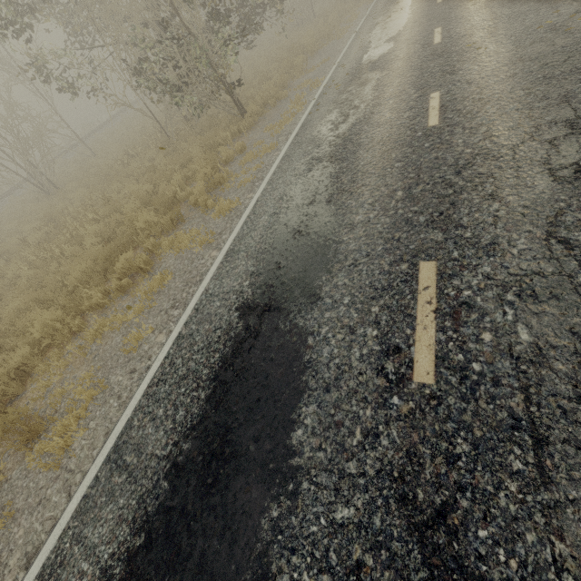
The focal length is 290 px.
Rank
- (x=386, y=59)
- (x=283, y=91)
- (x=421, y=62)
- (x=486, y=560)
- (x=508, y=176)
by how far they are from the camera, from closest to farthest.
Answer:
1. (x=486, y=560)
2. (x=508, y=176)
3. (x=421, y=62)
4. (x=386, y=59)
5. (x=283, y=91)

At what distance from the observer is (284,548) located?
2234 mm

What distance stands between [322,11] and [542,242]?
27924 mm

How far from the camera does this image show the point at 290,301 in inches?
155

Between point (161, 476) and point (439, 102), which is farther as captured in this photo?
point (439, 102)

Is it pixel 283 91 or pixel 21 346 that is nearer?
pixel 21 346

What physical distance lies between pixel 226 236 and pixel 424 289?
4340 millimetres

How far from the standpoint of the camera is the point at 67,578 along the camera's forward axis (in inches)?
110

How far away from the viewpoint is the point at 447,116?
17.7 feet

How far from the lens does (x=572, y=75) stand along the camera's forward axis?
15.6 ft

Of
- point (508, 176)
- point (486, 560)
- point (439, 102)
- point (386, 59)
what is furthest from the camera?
point (386, 59)

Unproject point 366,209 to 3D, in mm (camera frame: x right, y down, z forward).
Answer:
(1188, -1274, 4555)

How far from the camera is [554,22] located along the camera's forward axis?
6.28m

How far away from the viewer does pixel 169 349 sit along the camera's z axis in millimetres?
4410

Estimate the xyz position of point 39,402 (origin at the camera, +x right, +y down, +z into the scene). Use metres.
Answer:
(-4.42, 1.97, 5.12)

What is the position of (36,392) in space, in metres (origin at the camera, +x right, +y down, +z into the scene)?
(-4.67, 1.88, 5.35)

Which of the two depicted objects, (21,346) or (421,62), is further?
(421,62)

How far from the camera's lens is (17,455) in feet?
14.7

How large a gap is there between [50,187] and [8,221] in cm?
319

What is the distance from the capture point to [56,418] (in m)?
4.62

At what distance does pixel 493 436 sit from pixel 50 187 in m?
24.2

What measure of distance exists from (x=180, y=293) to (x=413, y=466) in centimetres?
473

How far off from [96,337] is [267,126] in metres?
8.46
